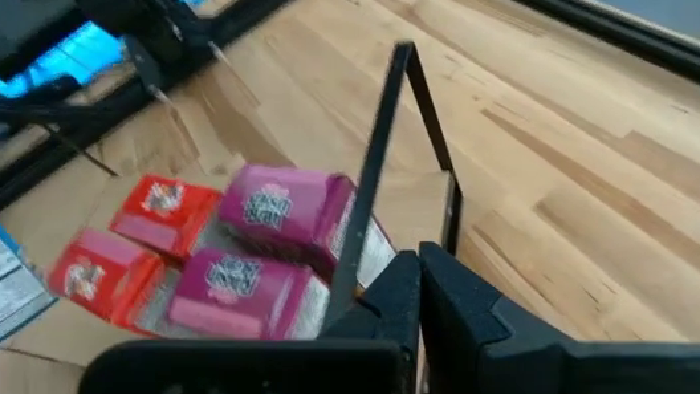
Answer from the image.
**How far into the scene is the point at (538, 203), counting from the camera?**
The depth is 35.3 cm.

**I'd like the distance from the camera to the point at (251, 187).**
That's 24.0 cm.

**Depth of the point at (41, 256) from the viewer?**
Close to 56.4 cm.

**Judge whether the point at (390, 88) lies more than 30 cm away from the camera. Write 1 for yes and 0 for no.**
0

